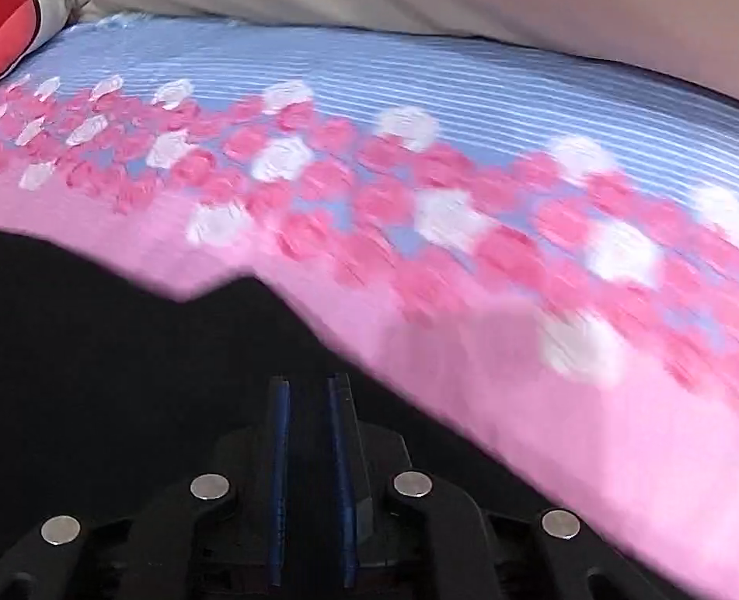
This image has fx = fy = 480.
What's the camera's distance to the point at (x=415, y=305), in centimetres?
20.1 cm
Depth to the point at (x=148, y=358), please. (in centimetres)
17.8 cm
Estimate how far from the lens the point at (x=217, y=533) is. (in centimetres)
6.9 cm
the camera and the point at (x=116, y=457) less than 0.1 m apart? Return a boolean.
false
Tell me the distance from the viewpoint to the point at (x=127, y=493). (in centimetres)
14.8 cm
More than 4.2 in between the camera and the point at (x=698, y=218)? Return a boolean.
true
